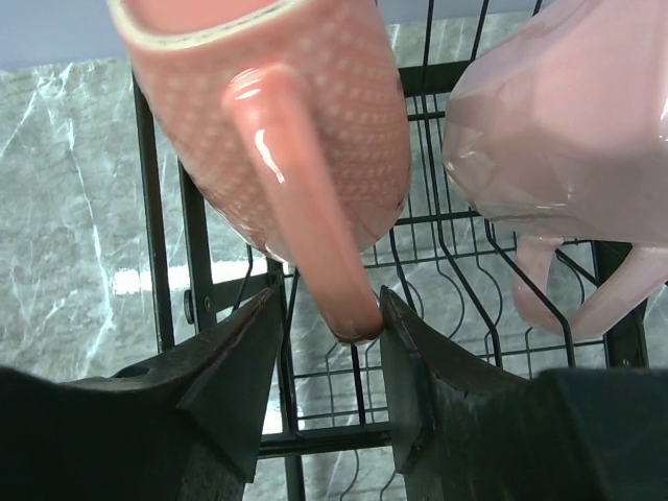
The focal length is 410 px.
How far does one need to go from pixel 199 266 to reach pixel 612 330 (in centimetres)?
34.1

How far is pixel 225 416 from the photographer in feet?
0.28

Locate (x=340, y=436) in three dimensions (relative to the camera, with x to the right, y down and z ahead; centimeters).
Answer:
(0.0, 6.6, 14.2)

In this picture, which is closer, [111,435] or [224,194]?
[111,435]

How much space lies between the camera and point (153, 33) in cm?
8.7

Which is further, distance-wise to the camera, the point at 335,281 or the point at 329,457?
the point at 329,457

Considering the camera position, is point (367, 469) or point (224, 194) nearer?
point (224, 194)

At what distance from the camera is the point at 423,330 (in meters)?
0.10

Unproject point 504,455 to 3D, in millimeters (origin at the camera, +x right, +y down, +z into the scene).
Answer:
(17, 22, 44)

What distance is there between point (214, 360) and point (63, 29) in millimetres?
416

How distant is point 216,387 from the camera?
0.08 m

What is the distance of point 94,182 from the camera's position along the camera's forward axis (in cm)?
40.0

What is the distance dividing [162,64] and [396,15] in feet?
1.20

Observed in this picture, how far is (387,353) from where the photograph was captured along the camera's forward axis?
0.12m

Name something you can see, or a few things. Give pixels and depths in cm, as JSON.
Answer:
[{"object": "dotted pink mug", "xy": [313, 115], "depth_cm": 9.9}]

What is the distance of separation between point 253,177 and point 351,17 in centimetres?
4.5

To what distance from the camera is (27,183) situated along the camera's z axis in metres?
0.40

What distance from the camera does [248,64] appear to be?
0.09m
